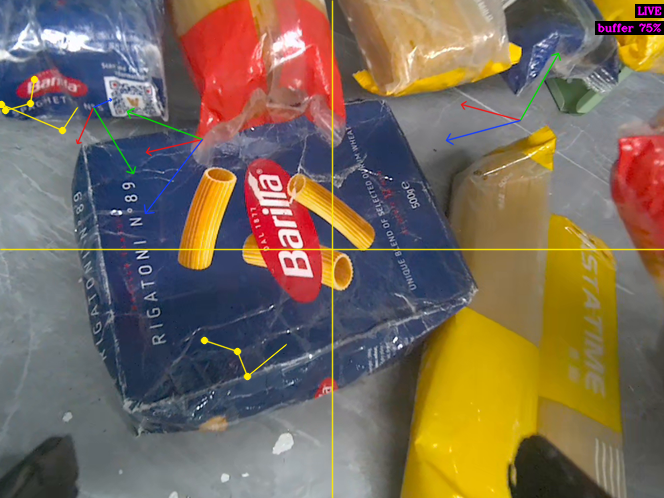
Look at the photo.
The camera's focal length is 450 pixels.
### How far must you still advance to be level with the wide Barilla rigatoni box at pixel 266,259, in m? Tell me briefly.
0.143 metres.

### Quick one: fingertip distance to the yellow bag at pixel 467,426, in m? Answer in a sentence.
It's 0.184 metres.

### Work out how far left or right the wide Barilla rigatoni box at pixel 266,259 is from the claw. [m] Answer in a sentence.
It comes to 0.015 metres to the left.

